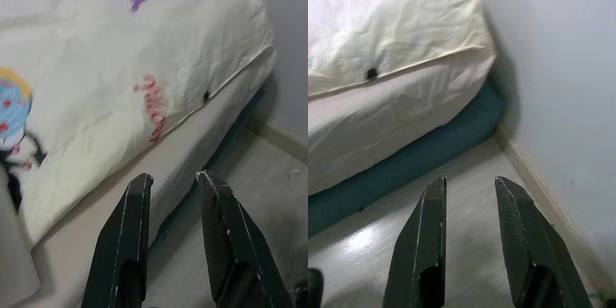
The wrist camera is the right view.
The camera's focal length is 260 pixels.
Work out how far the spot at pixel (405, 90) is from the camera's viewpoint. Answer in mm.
398 mm.
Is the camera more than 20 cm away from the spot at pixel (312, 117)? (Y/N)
Y.
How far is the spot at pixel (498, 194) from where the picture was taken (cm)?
11.1 cm.
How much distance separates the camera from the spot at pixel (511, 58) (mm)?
525 mm.
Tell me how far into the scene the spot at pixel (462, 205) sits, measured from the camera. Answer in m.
0.715 m.
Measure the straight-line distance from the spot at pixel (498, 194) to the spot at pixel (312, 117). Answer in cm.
33.5 cm.
